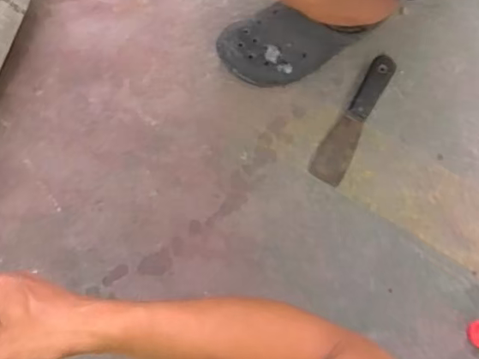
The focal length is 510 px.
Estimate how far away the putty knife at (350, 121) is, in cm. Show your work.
Opposite edges: (384, 54), (320, 180)
True size across the view ≈ 19.7 cm
Size in pixels = √((384 − 320)² + (180 − 54)²) = 141 px
Distance = focal length × true size / size in pixels = 510 × 19.7 / 141 = 71.3 cm
